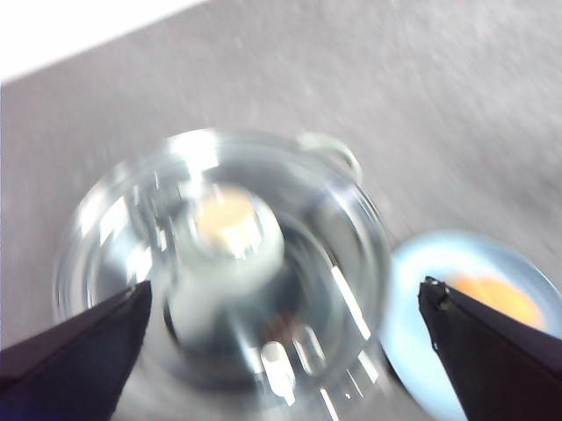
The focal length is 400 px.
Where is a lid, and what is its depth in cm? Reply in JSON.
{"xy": [255, 236], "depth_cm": 25.0}
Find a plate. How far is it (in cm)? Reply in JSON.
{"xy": [440, 254], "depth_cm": 44.7}
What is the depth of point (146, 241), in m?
0.33
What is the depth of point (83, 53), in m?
0.60
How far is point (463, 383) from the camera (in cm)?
10.9
